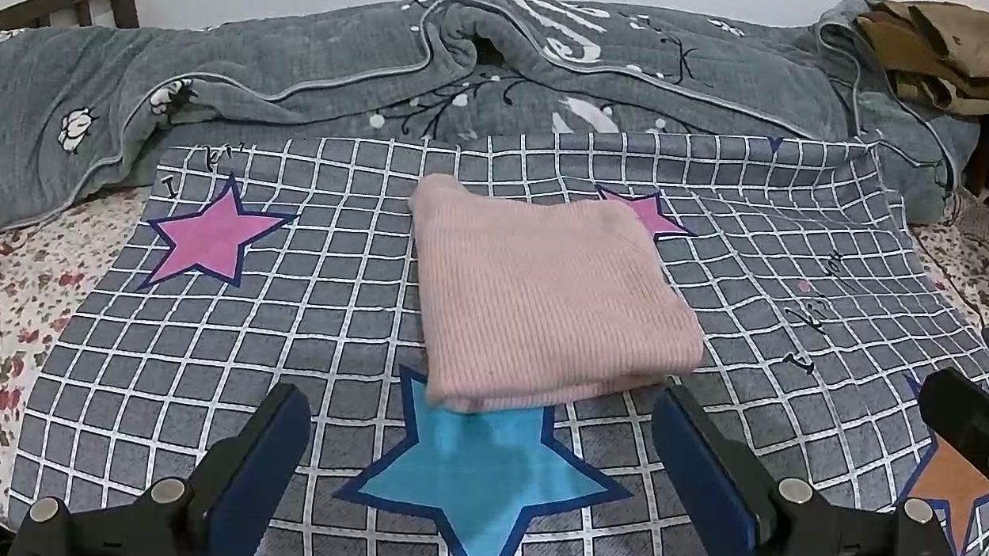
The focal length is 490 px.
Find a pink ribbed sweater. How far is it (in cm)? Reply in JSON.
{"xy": [543, 303], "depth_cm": 32.1}
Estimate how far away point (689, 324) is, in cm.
30.2
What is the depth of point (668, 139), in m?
0.570
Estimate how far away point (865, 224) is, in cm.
53.0
